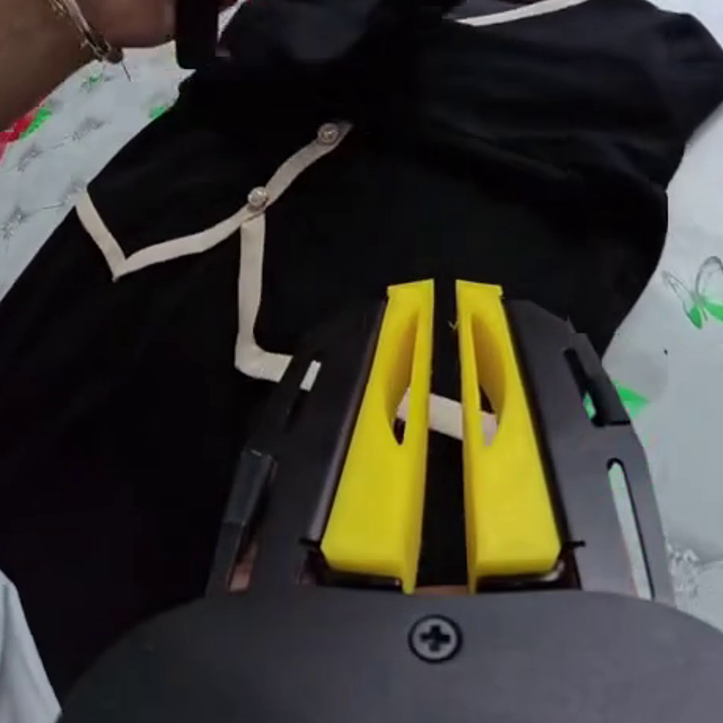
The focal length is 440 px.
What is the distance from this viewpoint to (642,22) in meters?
0.234

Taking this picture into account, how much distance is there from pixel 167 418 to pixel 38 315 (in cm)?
16.6

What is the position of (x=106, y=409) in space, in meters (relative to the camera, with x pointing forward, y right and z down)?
(0.254, -0.158, 0.033)

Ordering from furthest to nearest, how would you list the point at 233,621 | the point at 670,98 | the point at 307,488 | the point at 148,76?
the point at 148,76 → the point at 670,98 → the point at 307,488 → the point at 233,621

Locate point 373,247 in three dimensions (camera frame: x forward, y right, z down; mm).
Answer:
(236, 6, -61)

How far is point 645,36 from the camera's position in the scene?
22.6 centimetres

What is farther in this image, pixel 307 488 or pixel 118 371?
pixel 118 371

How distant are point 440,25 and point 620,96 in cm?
15.6

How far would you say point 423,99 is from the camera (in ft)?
0.834

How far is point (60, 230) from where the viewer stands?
0.320 meters

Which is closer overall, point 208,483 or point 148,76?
point 208,483

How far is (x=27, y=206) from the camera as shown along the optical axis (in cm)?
37.8

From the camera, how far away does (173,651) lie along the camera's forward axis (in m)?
0.049

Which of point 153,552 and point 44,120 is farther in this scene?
point 44,120

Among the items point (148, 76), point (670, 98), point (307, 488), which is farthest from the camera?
point (148, 76)

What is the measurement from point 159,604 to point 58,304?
0.730 ft

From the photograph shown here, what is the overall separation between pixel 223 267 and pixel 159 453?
0.114 m

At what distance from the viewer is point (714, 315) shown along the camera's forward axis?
0.180 m

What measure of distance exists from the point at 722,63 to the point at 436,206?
25.4 cm

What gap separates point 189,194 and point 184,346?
4.59 inches

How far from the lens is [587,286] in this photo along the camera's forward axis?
196 millimetres

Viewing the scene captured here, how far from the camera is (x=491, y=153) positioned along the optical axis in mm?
223

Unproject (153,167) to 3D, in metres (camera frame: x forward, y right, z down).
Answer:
(0.308, -0.167, -0.145)
